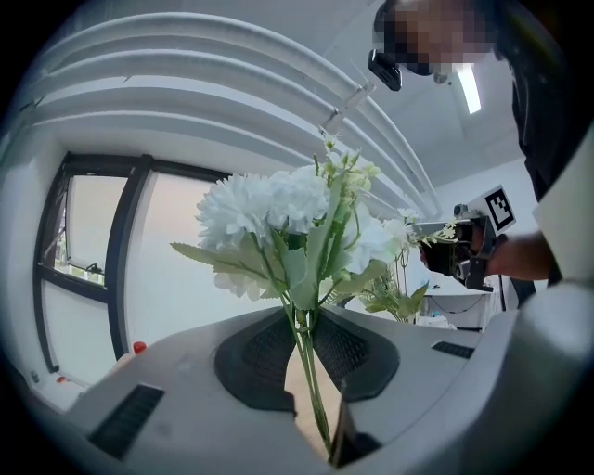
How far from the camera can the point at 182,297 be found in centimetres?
63.2

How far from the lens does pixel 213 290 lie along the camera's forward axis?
73.8cm

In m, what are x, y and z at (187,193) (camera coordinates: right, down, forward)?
(-0.700, -0.279, 0.724)

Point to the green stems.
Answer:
(311, 391)

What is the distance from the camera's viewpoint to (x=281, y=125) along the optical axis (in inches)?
27.63

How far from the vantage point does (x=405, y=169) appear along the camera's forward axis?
96.6 centimetres

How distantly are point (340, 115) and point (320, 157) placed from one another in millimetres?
345

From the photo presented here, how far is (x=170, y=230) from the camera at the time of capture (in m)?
0.651

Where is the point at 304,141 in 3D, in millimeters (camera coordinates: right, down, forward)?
(43, -633, 812)

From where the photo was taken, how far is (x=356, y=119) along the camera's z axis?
63.3 cm

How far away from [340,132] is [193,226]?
41.81 inches

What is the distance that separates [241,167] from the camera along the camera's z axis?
77.6 cm

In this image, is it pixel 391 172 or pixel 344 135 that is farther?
pixel 391 172

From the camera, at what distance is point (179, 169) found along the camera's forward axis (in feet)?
2.170

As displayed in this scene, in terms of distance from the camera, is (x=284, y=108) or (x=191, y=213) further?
(x=191, y=213)

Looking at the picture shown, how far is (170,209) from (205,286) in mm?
514

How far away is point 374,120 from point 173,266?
1.442 m

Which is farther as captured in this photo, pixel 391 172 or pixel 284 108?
pixel 391 172
